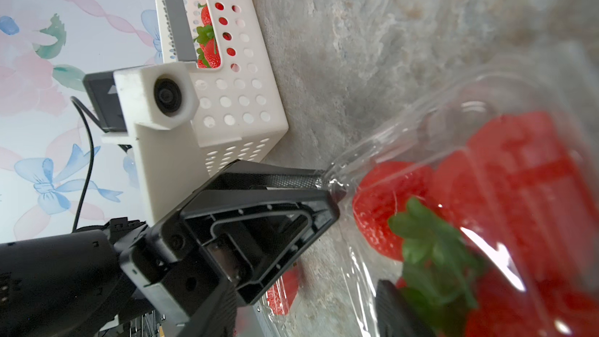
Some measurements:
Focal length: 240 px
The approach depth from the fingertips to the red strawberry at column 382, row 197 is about 2 cm.
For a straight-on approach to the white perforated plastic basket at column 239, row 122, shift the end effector 6 cm left and 2 cm up.
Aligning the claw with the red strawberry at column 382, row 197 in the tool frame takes 3 cm right and 3 cm up.
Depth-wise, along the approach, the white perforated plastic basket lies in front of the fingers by 13 cm.
